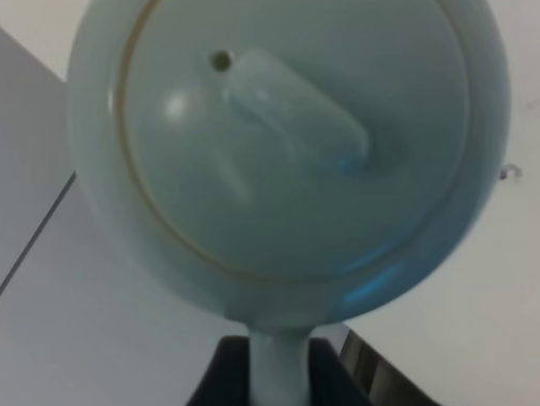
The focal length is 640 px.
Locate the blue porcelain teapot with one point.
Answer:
[289,126]

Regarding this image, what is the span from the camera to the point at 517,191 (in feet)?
0.934

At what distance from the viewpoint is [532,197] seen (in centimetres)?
28.5

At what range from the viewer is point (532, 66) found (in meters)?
0.229

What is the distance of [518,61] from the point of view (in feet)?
0.753

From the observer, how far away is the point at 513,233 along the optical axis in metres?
0.310
